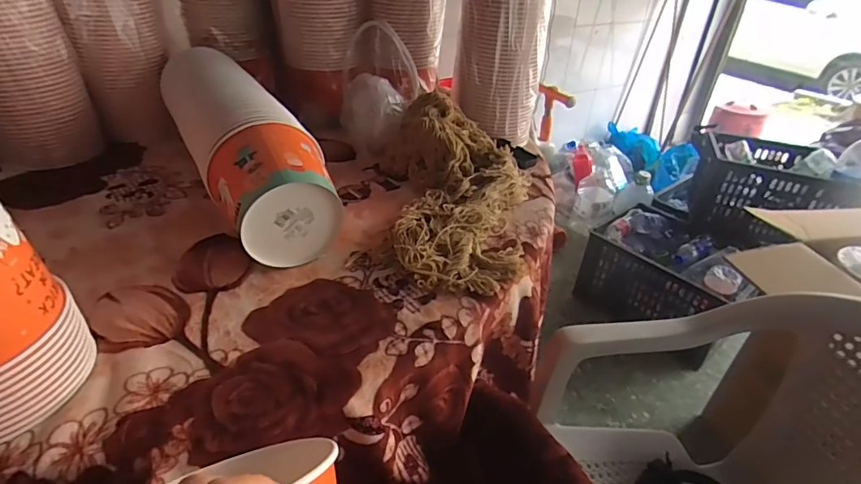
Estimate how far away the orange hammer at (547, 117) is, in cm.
171.9
